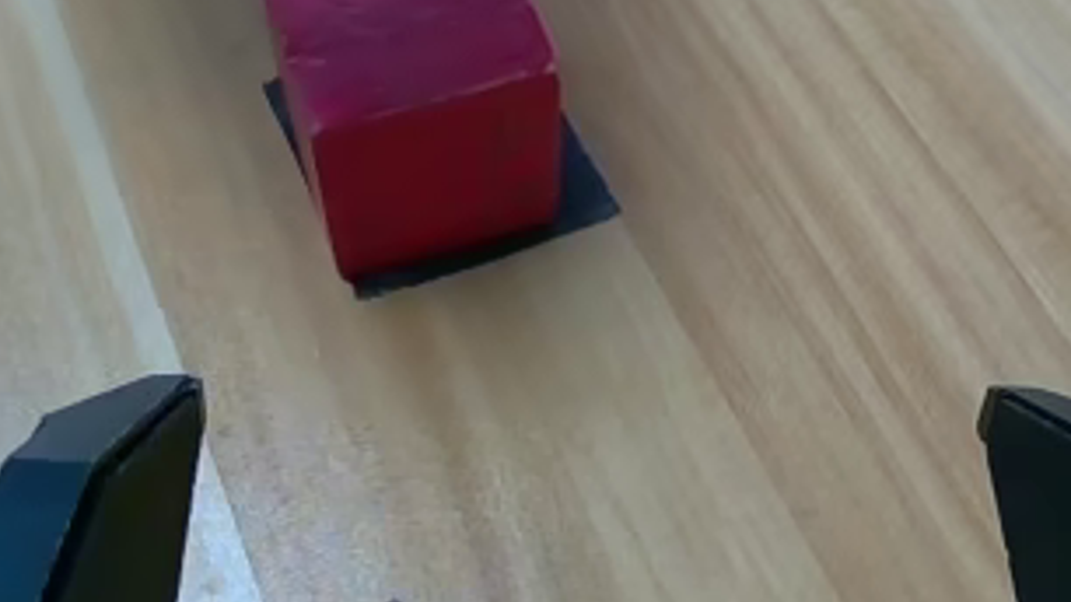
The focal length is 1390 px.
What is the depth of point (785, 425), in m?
0.221
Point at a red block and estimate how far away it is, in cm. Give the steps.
Pixel: (414, 47)
Endpoints: (295, 122), (551, 50)
Size in the image = sqrt((551 - 295)^2 + (122 - 50)^2) = 266 px
Physical size: about 4.0 cm
Distance = focal length * physical size / size in the image = 1390 * 4.0 / 266 = 20.9 cm
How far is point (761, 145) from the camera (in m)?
0.250
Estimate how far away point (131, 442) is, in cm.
10.7
